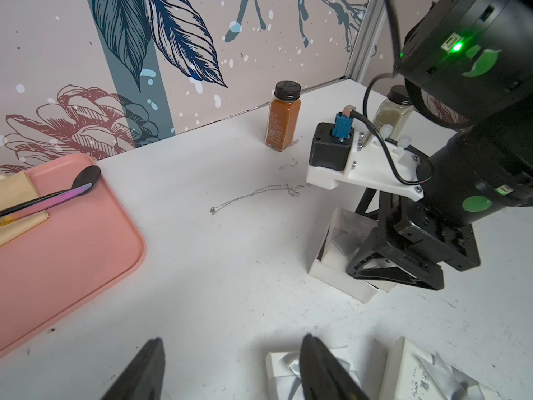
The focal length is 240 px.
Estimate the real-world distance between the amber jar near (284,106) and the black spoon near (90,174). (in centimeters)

Roughly 33.2 centimeters in a straight line.

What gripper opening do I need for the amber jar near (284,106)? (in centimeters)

I'd say 4.9 centimeters.

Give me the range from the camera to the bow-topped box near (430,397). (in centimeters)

Its depth is about 19.8 centimeters.

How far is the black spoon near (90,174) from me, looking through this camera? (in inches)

Maybe 15.2 inches.

